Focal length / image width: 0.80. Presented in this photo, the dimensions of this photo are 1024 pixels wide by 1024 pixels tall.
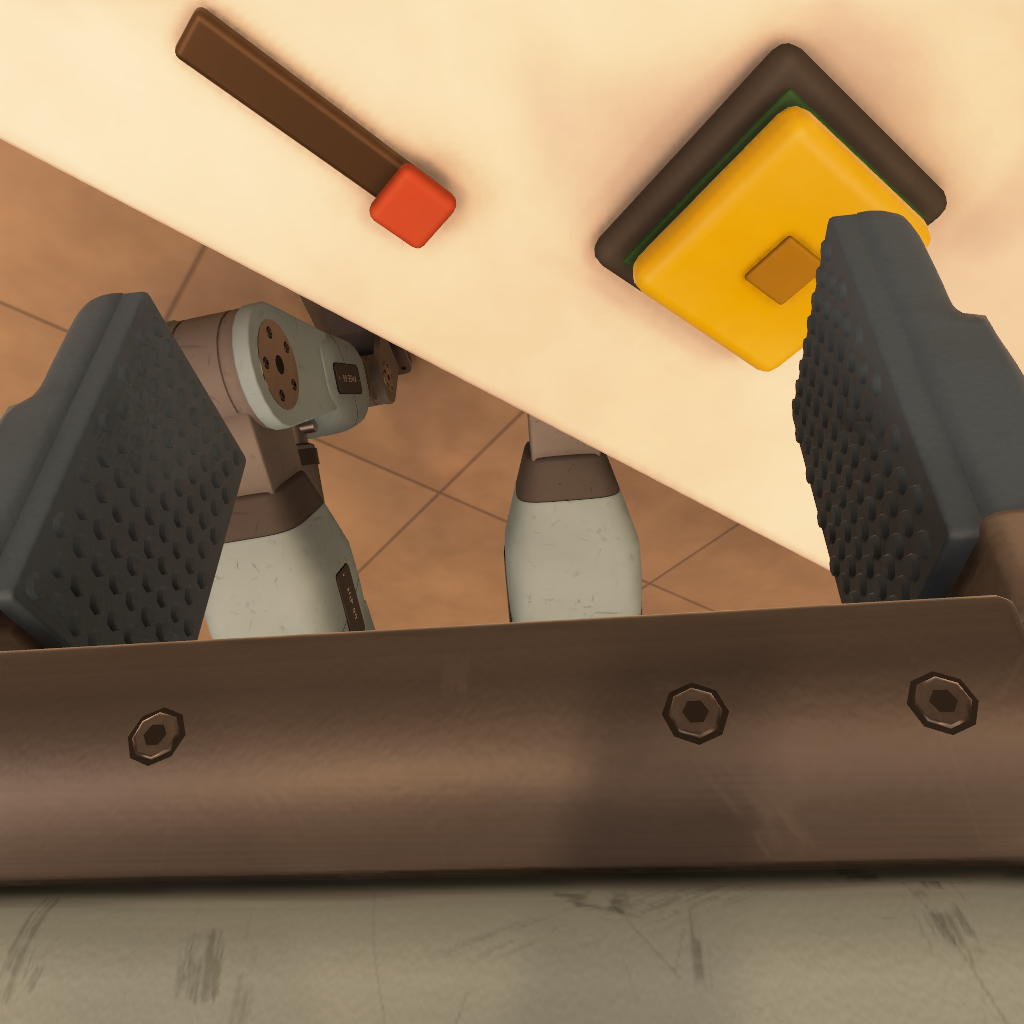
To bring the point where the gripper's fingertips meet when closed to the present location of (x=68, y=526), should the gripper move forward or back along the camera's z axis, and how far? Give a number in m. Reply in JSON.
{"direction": "back", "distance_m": 0.032}

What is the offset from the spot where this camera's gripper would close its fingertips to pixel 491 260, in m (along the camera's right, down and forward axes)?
(-0.006, -0.089, 0.244)

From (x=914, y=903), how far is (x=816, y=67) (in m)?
0.325

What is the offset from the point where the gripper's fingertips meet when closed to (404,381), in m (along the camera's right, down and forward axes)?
(-0.186, -0.205, 1.330)

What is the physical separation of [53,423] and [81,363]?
0.011 m

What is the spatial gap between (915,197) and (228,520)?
322mm

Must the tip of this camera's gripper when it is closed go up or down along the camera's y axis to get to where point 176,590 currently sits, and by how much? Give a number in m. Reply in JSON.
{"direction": "down", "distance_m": 0.036}

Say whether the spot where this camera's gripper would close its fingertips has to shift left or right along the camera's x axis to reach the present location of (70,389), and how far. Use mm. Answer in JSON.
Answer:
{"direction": "left", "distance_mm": 54}

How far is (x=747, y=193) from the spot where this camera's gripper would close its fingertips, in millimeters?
226

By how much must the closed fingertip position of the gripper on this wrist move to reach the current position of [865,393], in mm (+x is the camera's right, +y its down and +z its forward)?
(45, 10, -30)

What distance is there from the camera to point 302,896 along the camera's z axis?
0.060 m

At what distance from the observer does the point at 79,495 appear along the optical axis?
0.101 m

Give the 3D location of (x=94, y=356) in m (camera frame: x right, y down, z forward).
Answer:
(-0.056, -0.021, 0.111)

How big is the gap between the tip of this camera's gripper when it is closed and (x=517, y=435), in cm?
145.3

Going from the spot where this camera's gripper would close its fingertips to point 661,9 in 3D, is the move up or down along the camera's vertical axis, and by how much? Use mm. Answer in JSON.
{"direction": "up", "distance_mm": 155}

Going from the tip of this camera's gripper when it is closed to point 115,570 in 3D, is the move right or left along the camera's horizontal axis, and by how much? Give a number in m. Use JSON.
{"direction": "left", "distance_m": 0.048}

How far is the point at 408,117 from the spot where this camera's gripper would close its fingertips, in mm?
235

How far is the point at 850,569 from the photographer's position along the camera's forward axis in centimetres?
10.8

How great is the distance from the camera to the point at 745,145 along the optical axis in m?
0.318

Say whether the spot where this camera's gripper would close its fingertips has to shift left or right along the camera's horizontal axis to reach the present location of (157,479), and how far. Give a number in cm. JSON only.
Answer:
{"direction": "left", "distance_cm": 4.7}
